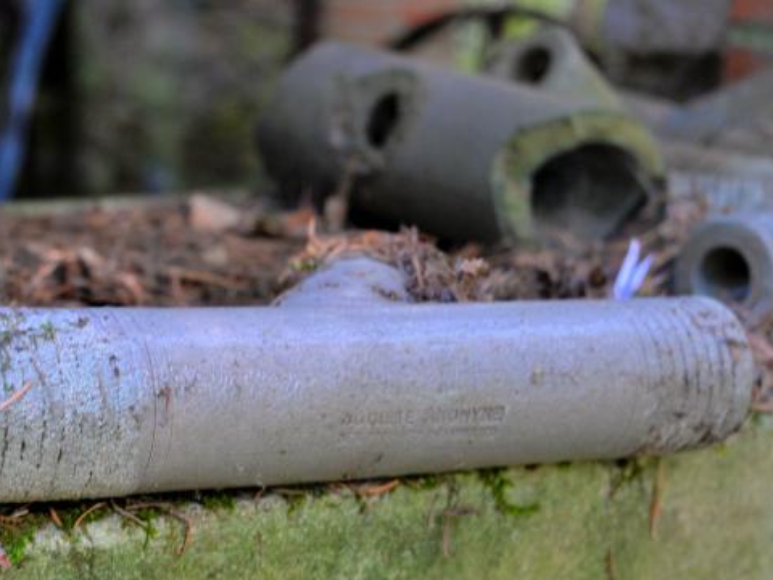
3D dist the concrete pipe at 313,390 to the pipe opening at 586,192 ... 0.61 m.
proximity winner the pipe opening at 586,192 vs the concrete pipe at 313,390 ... The concrete pipe.
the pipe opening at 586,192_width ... 0.09 m.
